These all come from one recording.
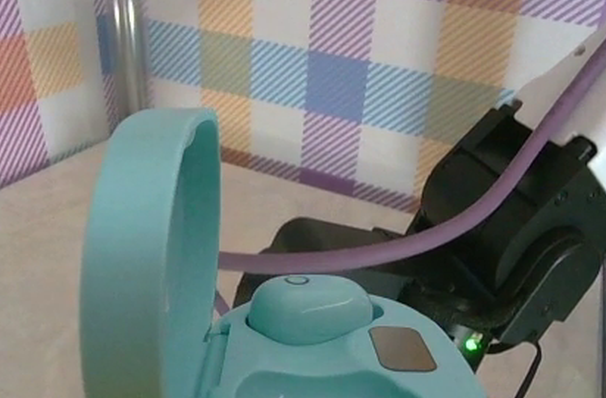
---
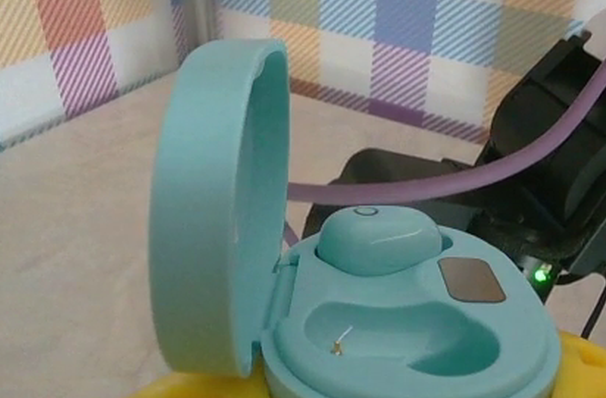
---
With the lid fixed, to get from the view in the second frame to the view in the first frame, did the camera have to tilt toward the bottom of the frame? no
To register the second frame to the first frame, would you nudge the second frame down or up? down
